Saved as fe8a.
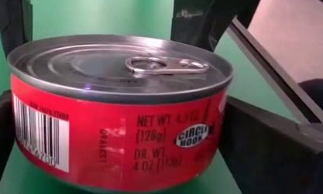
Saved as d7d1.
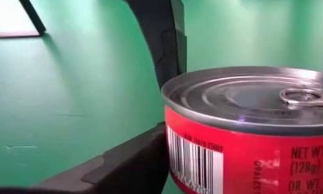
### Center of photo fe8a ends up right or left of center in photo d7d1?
Right.

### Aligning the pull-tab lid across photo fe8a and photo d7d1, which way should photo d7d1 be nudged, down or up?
Up.

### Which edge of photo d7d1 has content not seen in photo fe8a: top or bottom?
Top.

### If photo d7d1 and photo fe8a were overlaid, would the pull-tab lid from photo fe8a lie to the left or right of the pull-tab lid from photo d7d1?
Left.

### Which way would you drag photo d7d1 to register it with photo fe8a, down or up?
Up.

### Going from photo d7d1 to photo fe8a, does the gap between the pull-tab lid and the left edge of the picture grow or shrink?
Shrink.

